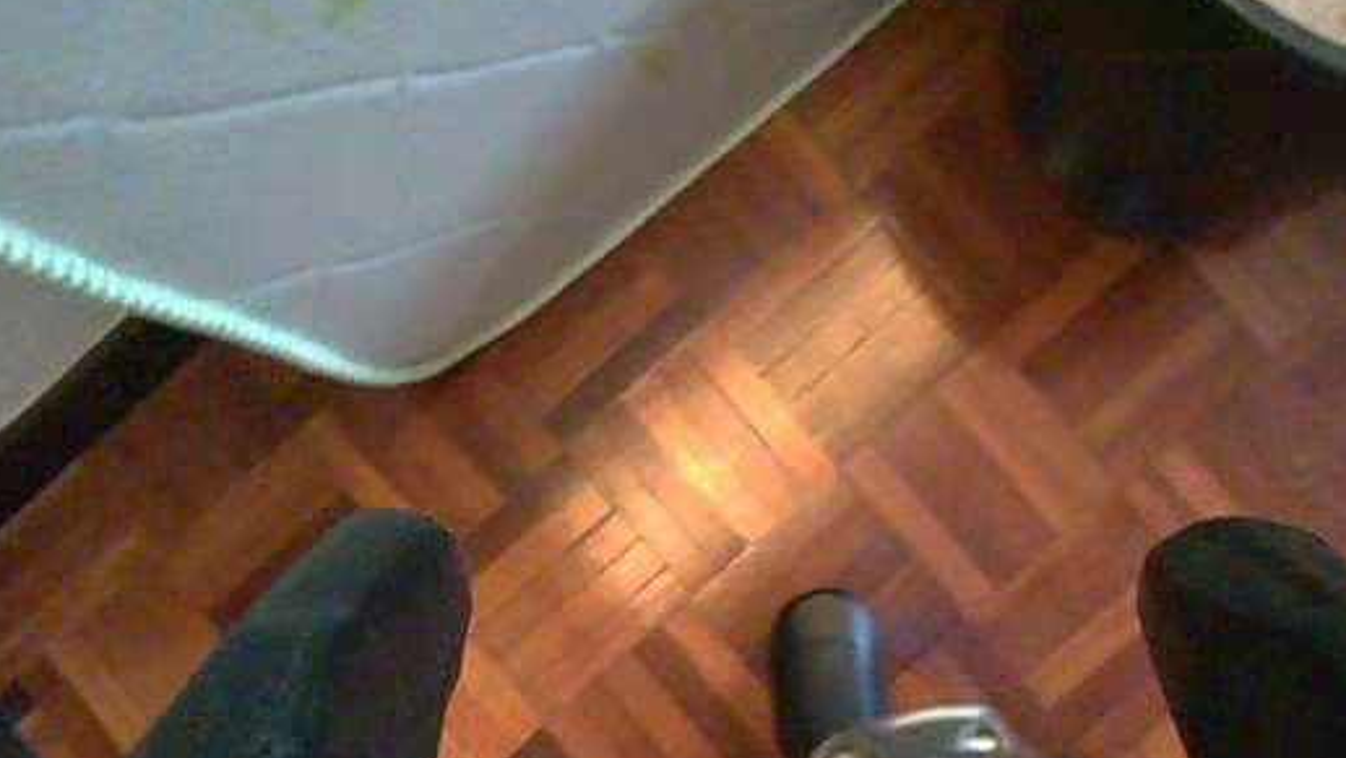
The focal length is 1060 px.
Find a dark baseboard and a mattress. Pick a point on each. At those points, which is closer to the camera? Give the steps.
Dark baseboard: at (14, 467), depth: about 63.4 cm
Mattress: at (316, 123), depth: about 37.2 cm
Compare the depths: 37.2 < 63.4
Closer to the camera: mattress
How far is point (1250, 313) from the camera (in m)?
0.640
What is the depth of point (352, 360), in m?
0.553
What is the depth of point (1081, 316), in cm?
64.4
